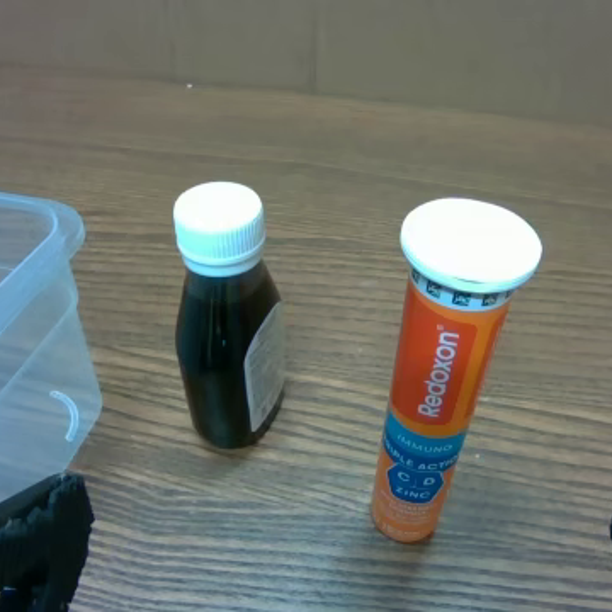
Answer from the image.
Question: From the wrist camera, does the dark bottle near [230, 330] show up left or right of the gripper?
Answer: left

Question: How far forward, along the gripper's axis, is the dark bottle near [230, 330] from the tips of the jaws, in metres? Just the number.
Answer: 0.105

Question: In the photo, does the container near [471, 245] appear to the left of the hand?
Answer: no

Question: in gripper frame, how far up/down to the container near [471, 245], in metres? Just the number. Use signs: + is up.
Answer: 0.029

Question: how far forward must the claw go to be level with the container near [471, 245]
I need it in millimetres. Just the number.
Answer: 54

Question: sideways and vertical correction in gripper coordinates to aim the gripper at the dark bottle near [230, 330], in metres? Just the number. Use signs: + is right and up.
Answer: -0.041, -0.020

